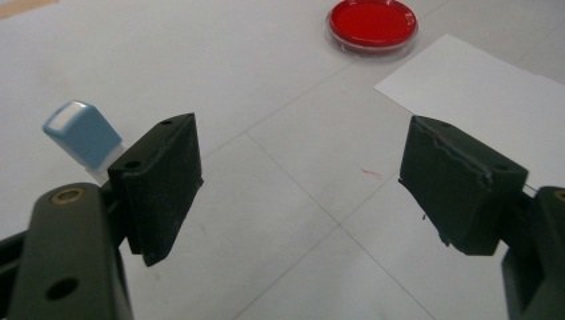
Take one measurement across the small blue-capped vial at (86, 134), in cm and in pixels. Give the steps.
Physical span ~ 2.4 cm
Edge pixels: (69, 155), (103, 117)
Span in pixels = sqrt((103 - 69)**2 + (155 - 117)**2) = 51 px
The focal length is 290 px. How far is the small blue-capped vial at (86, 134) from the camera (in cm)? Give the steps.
Depth = focal length * physical span / span in pixels = 290 * 2.4 / 51 = 13.6 cm
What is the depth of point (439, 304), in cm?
14.0
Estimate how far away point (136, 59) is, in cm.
25.7
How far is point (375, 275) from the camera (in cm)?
14.9
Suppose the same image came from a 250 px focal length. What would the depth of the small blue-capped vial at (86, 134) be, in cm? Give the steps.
Depth = focal length * physical span / span in pixels = 250 * 2.4 / 51 = 11.8 cm
